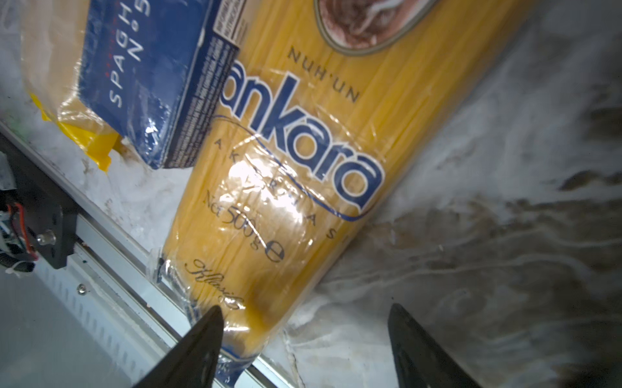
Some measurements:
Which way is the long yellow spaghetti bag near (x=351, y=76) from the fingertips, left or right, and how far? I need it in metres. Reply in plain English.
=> The left/right gap between the gripper fingers and the long yellow spaghetti bag near (x=351, y=76) measures 0.014 m to the right.
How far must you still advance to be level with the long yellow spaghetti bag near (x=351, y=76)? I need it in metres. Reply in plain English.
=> To be level with the long yellow spaghetti bag near (x=351, y=76), the gripper must still advance 0.018 m.
